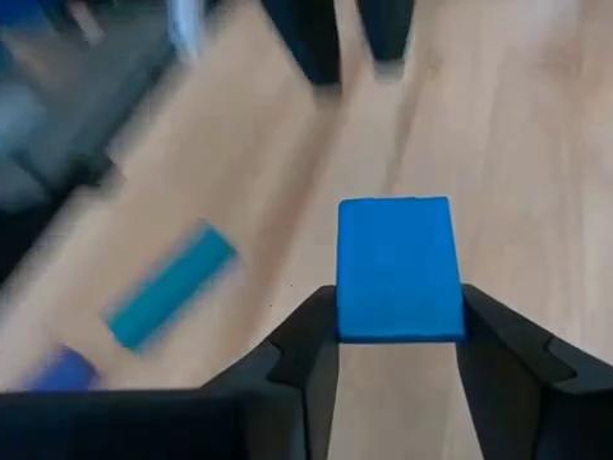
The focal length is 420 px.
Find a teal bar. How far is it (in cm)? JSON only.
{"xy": [165, 293], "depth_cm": 20.9}
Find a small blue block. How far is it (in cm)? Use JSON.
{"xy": [397, 266], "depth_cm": 9.7}
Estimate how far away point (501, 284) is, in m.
0.181
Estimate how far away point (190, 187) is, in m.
0.275
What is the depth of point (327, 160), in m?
0.256
